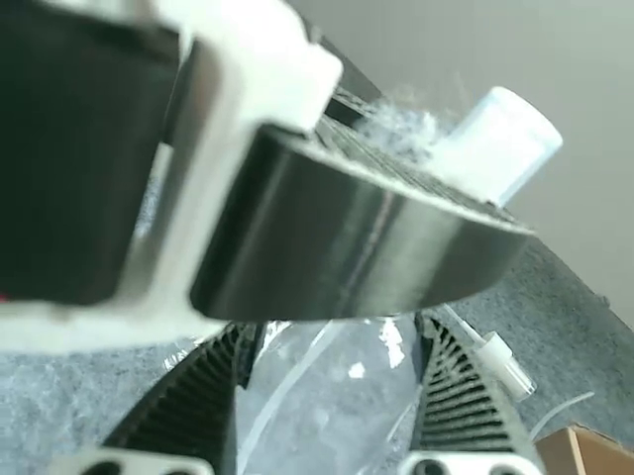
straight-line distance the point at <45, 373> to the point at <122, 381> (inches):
1.2
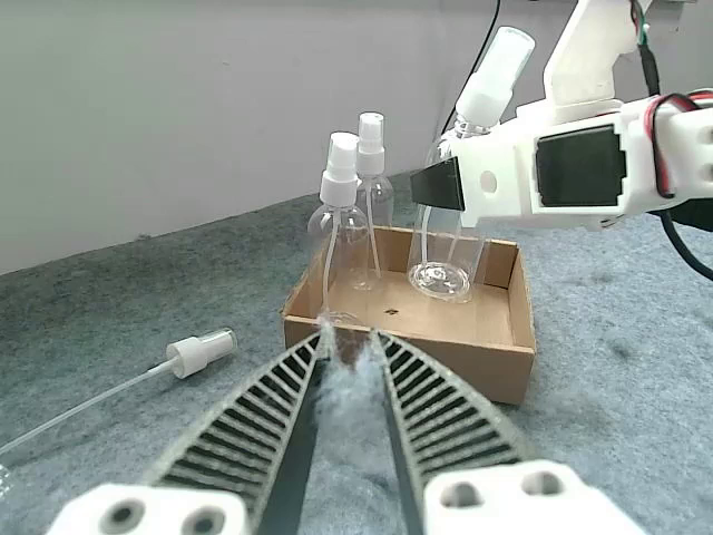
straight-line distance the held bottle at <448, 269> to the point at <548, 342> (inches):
5.4
